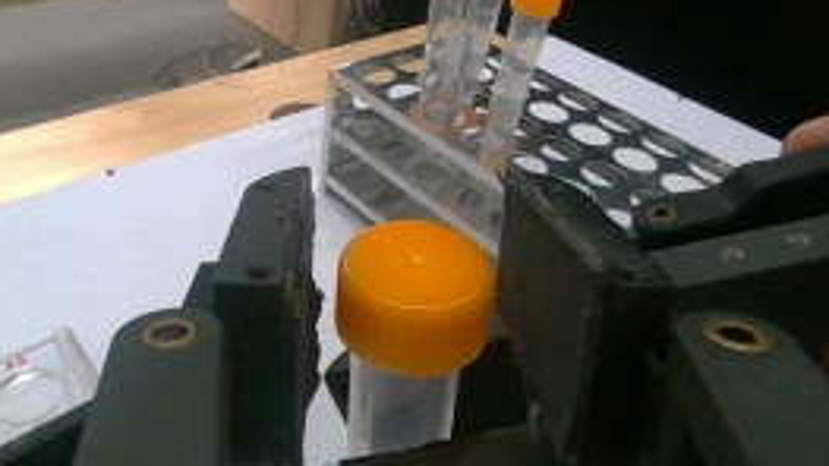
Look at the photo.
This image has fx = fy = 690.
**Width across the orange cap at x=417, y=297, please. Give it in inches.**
0.8 in wide.

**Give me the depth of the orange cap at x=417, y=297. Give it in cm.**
The camera is 8.9 cm from the orange cap at x=417, y=297.

